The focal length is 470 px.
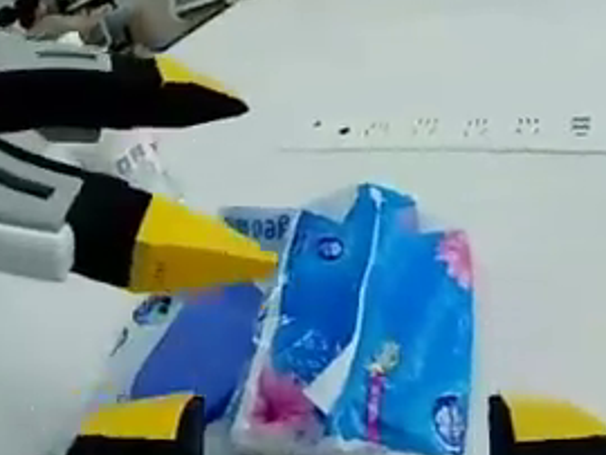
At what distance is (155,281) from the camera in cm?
12.6

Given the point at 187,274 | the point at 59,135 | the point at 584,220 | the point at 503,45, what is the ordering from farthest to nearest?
the point at 503,45 → the point at 584,220 → the point at 59,135 → the point at 187,274

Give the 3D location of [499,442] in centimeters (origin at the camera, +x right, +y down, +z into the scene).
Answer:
(4.0, 4.6, 8.6)

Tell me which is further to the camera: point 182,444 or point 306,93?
point 306,93

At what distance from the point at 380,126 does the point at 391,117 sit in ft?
0.050

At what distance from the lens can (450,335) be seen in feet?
0.697

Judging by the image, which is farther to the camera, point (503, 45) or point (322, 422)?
point (503, 45)

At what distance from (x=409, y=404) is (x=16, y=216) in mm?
159

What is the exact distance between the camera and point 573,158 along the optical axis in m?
0.301

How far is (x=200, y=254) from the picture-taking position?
0.131 metres

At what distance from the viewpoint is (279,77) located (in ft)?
1.863

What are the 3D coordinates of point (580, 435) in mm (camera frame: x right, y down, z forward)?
(54, 43, 76)

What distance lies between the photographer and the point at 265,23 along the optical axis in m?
0.793

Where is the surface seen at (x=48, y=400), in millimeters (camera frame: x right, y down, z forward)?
(-180, 124, 285)

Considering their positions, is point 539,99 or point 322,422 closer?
point 322,422

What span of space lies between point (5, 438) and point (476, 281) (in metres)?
0.335

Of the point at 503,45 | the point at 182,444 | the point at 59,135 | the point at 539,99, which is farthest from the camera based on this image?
the point at 503,45

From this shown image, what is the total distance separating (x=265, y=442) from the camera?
186 mm

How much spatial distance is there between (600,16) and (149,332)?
0.588 m

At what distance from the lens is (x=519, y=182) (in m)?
0.303

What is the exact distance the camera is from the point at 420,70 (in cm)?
47.1

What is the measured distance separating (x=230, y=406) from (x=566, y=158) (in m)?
0.277

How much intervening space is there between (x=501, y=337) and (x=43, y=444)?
288 millimetres
